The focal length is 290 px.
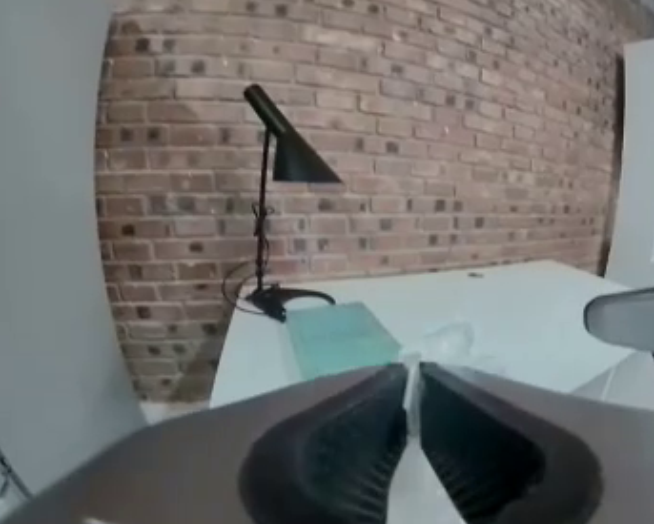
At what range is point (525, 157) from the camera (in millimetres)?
877

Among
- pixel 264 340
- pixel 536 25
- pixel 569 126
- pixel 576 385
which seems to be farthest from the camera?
pixel 569 126

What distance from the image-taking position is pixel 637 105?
757 millimetres

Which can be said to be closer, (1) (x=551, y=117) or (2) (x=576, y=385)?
(2) (x=576, y=385)

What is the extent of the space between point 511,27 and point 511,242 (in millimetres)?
864

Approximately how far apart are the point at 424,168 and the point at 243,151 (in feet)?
1.738

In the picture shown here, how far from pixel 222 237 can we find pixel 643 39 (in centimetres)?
265.0

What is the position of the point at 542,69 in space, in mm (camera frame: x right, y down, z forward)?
(822, -776, 775)

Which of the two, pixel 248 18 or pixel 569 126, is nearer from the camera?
pixel 248 18

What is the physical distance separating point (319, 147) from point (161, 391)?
88.9cm

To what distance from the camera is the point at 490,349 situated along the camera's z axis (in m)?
0.488

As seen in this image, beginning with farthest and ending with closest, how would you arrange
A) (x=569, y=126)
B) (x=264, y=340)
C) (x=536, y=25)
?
(x=569, y=126), (x=536, y=25), (x=264, y=340)

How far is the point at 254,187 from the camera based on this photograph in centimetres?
76.3

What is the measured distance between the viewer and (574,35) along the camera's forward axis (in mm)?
739

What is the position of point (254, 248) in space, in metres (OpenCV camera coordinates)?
(-0.199, -0.035, 0.811)

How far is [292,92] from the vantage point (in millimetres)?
703

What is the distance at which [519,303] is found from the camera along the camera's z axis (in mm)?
661

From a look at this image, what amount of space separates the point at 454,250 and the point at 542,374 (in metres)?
0.595

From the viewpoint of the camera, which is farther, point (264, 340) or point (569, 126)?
point (569, 126)

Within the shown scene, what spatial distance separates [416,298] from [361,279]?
203 mm

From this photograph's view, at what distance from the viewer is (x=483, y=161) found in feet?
2.793

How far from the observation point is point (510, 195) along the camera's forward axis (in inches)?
35.90

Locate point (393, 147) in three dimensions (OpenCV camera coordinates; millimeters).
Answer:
(187, -339, 789)
